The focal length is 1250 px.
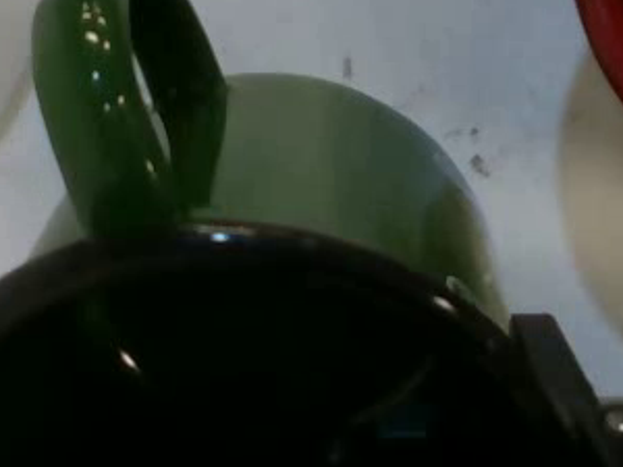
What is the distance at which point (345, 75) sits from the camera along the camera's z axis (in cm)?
27.5

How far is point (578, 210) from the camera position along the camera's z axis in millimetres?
256

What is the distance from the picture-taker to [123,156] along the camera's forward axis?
13.8 centimetres

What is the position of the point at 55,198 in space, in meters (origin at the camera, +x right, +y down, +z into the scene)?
(-0.061, -0.008, 0.297)

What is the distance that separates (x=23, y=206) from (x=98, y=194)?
16.8 cm

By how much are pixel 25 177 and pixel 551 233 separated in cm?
12.6

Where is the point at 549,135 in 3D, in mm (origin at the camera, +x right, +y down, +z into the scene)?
(49, -20, 259)

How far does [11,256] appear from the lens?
0.300 metres

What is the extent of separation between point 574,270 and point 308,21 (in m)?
0.080

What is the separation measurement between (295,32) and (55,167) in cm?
6.7

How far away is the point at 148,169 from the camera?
138 millimetres

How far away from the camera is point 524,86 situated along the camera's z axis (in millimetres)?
262

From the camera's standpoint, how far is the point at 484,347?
142mm

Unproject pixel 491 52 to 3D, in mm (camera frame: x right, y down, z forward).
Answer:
(38, -38, 265)

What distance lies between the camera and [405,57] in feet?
0.889

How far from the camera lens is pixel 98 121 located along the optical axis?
138 millimetres
